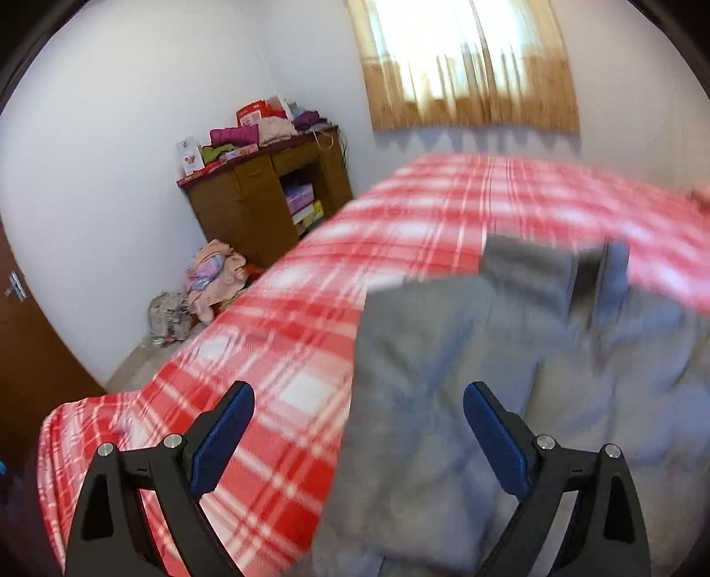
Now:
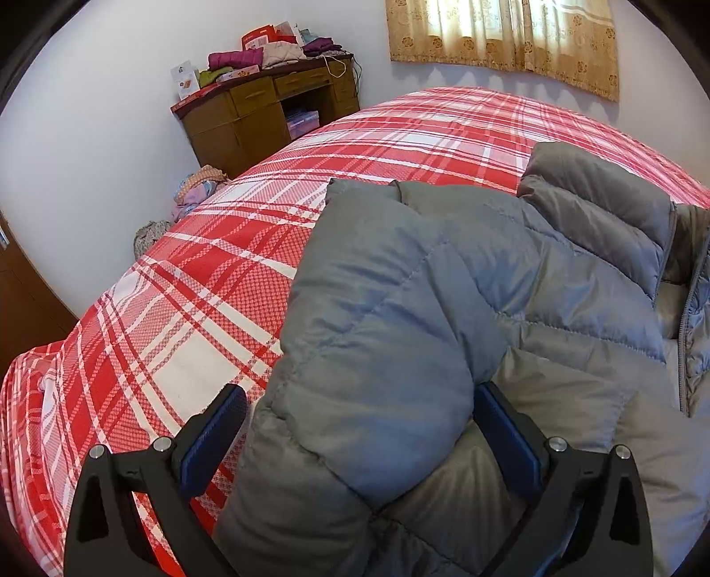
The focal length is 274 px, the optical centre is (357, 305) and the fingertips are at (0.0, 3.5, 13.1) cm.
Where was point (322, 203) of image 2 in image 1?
[360, 293]
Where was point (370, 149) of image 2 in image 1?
[380, 244]
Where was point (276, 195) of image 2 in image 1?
[323, 285]
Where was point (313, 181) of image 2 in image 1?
[348, 274]
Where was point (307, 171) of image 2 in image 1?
[340, 266]
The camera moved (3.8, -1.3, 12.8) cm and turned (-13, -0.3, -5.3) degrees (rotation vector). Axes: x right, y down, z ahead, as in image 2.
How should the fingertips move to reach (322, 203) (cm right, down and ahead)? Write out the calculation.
In image 1: (360, 293)
Lens distortion: small
Corrected for the turn = (360, 293) rotated by (13, 0.3, 5.3) degrees = (366, 229)
Parallax in x = 366 - 322 = 44 px
Pixels from centre = 366 - 357 = 9 px
Depth = (focal length · move right - pixels from centre · move ahead) / parallax = (274 · 3.8 - 9 · 12.8) / 44 = (1041.2 - 115.2) / 44 = 926 / 44 = 21.0 cm
Right of the camera ≈ -2.9 cm
Down from the camera ≈ -8.3 cm
From the fingertips = (right, down, depth) - fingertips = (-2.9, -8.3, 21.0) - (0.0, 3.5, 13.1) = (-2.9, -11.8, 7.9) cm
Would the fingertips close on that exact spot? no
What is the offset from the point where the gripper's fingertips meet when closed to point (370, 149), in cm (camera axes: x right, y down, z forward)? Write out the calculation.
In image 1: (380, 244)
Lens distortion: too large to triangulate
Depth by eye ≈ 28.0 cm
Right of the camera ≈ 1.4 cm
Down from the camera ≈ -18.1 cm
From the fingertips = (right, down, depth) - fingertips = (1.4, -18.1, 28.0) - (0.0, 3.5, 13.1) = (1.4, -21.6, 14.9) cm
Would the fingertips close on that exact spot? no
